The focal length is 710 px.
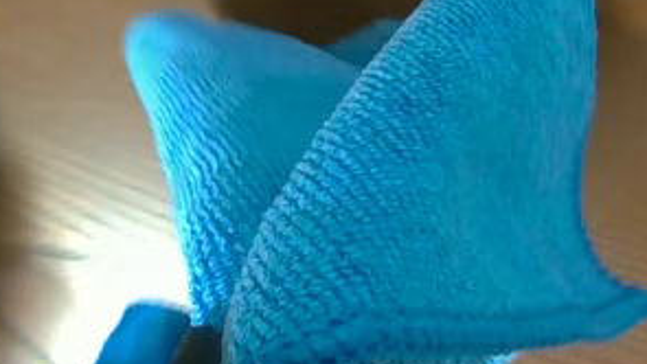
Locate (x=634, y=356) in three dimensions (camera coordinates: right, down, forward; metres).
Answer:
(0.143, 0.080, 0.363)

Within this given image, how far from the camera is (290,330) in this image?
0.276 feet

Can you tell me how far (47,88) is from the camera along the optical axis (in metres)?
0.37

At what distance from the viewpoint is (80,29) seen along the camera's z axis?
365 mm

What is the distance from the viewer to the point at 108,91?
0.37 m

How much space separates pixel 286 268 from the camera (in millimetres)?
90

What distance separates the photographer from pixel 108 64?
366mm

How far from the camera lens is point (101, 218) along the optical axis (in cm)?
37.4

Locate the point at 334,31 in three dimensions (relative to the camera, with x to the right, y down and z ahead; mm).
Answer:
(5, -75, 356)

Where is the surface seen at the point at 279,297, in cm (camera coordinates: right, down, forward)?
(-0.6, 1.4, 8.7)

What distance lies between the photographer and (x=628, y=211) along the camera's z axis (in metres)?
0.36

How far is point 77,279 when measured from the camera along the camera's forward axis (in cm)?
37.9
